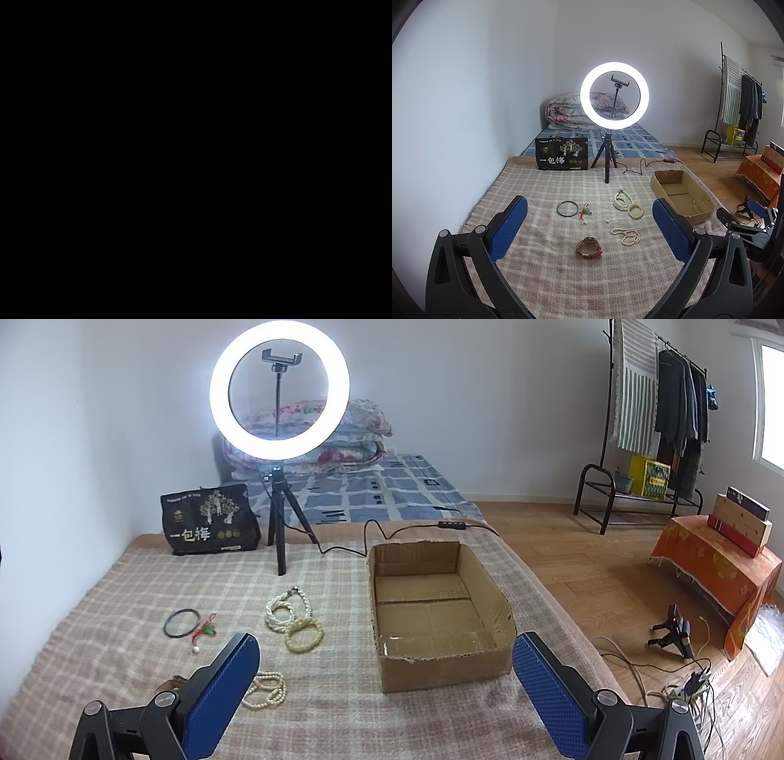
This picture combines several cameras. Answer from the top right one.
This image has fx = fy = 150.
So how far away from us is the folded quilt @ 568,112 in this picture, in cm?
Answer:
126.8 centimeters
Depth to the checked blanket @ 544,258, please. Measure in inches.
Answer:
11.6 inches
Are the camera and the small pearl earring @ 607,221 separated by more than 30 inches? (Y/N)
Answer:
N
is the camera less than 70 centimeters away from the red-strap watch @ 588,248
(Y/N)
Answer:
Y
